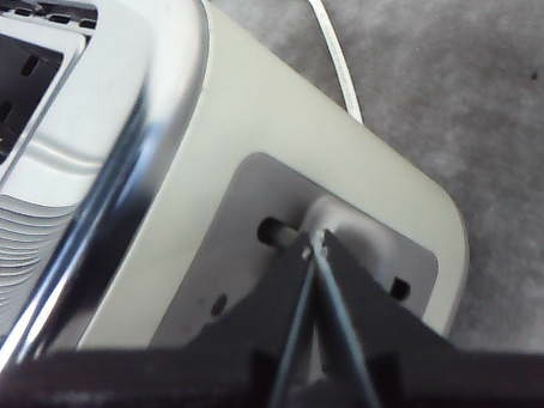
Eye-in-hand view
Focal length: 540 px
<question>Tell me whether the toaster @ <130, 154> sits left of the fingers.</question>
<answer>Yes</answer>
